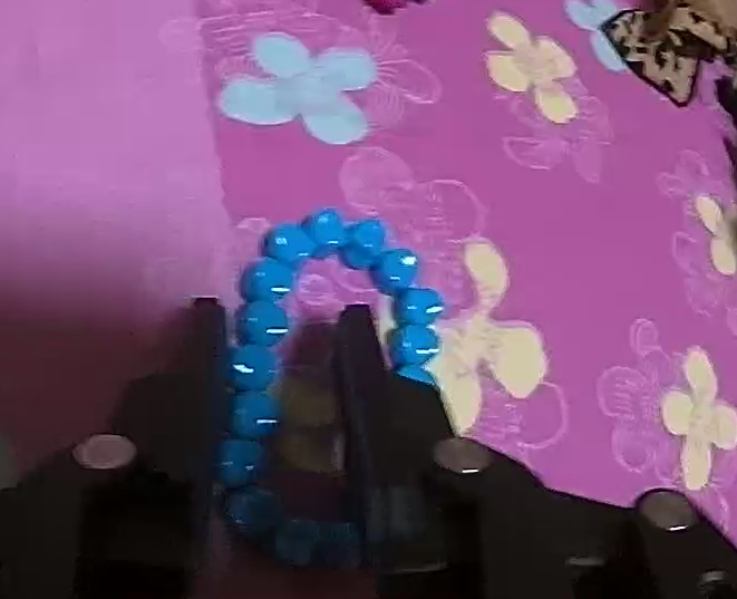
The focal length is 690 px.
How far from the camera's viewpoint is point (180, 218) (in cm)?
13.7

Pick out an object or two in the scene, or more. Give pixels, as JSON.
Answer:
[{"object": "blue beaded bracelet", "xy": [329, 372]}]

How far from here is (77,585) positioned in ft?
0.199

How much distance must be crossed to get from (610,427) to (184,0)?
0.511ft

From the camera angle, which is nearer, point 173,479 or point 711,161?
point 173,479

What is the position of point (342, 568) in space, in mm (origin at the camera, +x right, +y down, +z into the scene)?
(-4, 53, 128)

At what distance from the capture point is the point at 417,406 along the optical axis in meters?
0.102

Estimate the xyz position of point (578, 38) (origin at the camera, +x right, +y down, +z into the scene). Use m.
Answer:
(0.079, -0.091, 0.228)

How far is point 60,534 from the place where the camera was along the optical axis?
65 mm

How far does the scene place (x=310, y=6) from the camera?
17.4 cm

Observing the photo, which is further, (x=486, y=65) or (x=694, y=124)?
(x=694, y=124)

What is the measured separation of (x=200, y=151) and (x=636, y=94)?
0.552 feet

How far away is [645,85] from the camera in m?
0.238

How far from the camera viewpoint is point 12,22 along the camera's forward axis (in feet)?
0.433

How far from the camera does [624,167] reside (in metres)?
0.212

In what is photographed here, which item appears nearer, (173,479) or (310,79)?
(173,479)

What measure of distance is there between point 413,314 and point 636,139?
12.3 centimetres
